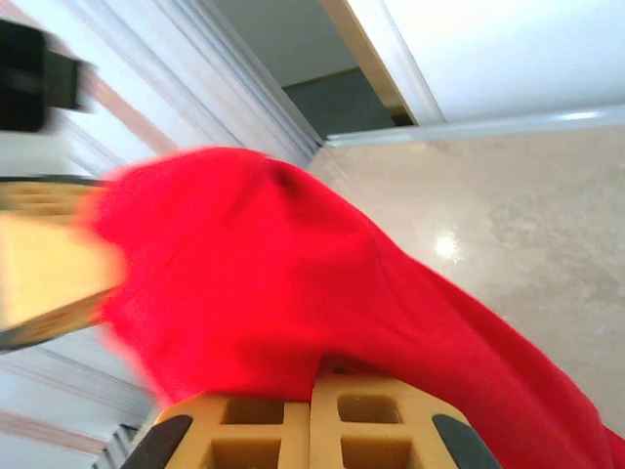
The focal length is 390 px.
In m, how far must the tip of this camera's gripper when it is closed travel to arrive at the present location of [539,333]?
0.386

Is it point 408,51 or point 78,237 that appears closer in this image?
point 78,237

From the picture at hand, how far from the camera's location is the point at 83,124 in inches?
25.23

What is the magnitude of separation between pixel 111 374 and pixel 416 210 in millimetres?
624

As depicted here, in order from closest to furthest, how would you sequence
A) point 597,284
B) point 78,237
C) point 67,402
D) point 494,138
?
point 78,237, point 597,284, point 494,138, point 67,402

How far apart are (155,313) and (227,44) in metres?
0.795

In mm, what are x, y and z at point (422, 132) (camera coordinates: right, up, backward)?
(206, 183, -704)

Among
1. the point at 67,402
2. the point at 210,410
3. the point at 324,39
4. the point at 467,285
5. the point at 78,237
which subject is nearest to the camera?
the point at 210,410

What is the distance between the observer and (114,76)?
2.169 ft

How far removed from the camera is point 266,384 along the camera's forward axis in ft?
0.238

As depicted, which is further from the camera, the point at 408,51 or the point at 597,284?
the point at 408,51

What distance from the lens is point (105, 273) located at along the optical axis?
109mm

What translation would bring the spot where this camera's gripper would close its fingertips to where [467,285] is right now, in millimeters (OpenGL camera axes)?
(193, -32, -378)

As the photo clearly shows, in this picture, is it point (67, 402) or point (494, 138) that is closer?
point (494, 138)

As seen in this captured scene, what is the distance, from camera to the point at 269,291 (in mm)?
76

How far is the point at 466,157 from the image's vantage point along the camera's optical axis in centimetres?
59.9

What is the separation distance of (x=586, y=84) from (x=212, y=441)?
697mm

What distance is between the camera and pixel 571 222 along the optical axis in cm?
44.0

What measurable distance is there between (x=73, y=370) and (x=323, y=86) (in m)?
2.824

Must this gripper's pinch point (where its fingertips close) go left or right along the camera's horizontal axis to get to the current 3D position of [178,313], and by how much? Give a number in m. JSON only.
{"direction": "left", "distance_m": 0.027}

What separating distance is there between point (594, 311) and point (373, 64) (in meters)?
0.557

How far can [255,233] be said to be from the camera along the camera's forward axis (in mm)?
82

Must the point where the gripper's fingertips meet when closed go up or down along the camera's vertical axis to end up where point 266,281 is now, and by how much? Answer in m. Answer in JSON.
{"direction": "up", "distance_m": 0.024}

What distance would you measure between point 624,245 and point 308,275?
451 mm

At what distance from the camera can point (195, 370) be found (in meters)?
0.074

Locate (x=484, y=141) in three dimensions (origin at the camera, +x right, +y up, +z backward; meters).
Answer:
(0.272, 0.142, -0.596)

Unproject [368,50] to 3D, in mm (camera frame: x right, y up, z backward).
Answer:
(108, 337, -710)
